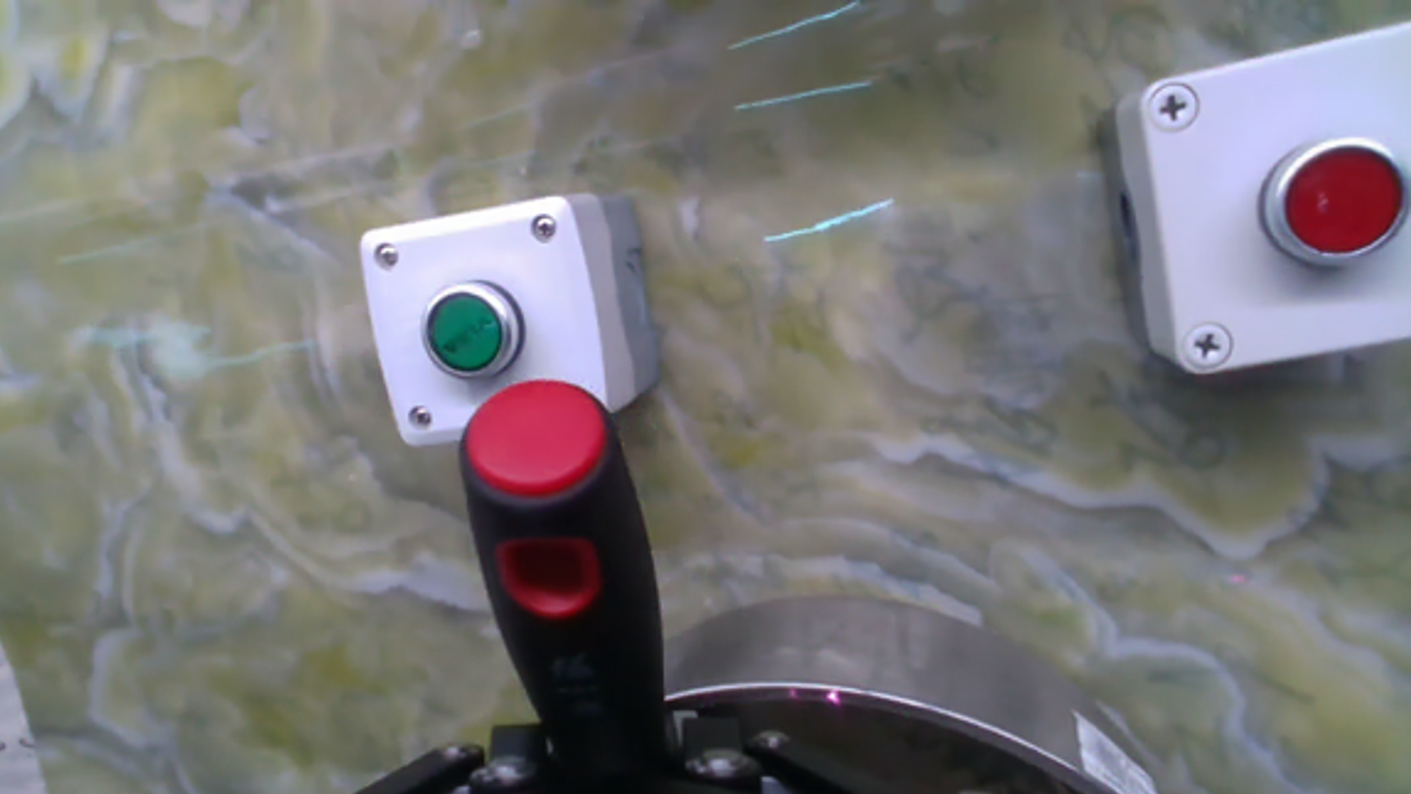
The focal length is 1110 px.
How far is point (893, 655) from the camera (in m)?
0.31
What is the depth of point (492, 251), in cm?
33.4
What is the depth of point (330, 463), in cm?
44.5
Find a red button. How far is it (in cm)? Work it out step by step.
Position in the image: (1348, 185)
Endpoints: (1344, 148), (1344, 254)
Size in pixels = 254 - 148 = 106 px
Physical size ~ 2.4 cm
Distance = focal length * physical size / size in pixels = 1110 * 2.4 / 106 = 25.1 cm
